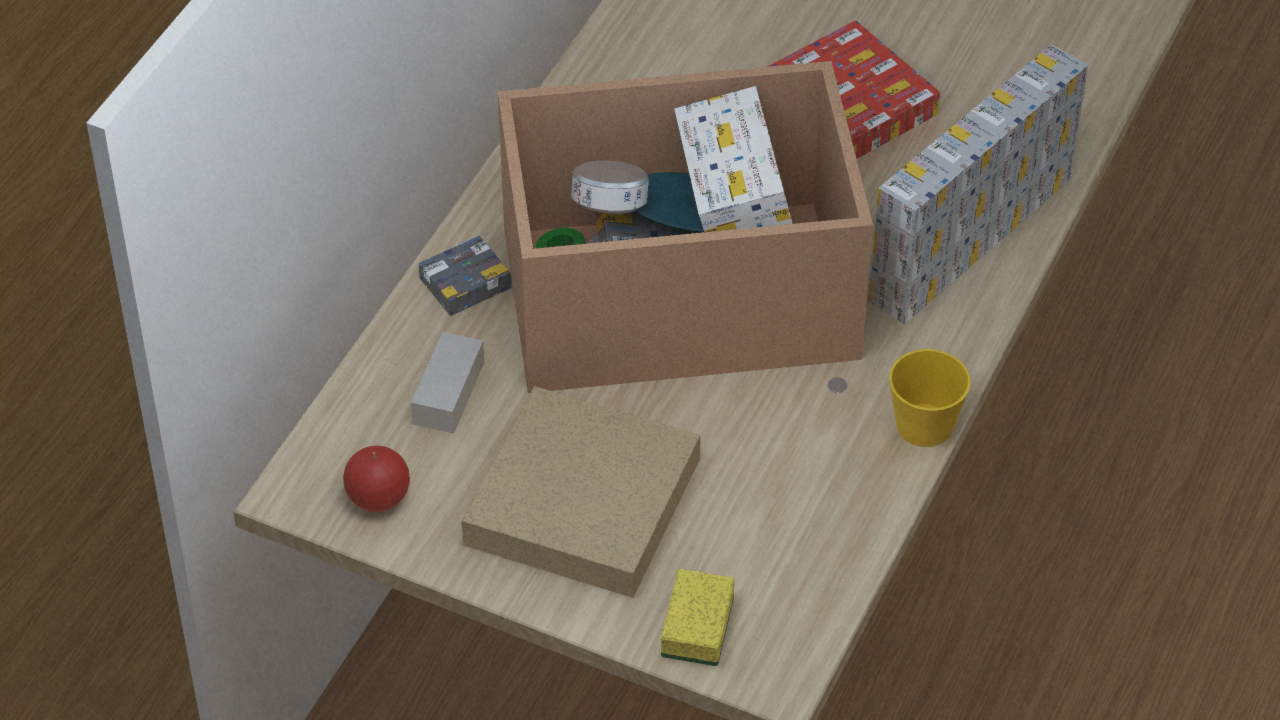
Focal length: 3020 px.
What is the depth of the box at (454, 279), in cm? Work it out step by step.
Real size ≈ 8.9 cm
Edge pixels: (430, 291), (499, 259)
Apparent size = √((499 - 430)² + (291 - 259)²) = 76 px
Distance from the camera = focal length × real size / apparent size = 3020 × 8.9 / 76 = 353.7 cm
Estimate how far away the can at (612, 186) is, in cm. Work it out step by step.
Real size ≈ 8.3 cm
Edge pixels: (572, 184), (647, 189)
Apparent size = √((647 - 572)² + (189 - 184)²) = 75 px
Distance from the camera = focal length × real size / apparent size = 3020 × 8.3 / 75 = 334.2 cm
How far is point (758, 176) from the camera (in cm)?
328.5
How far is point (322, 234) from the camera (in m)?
3.43
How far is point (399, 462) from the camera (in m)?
3.24
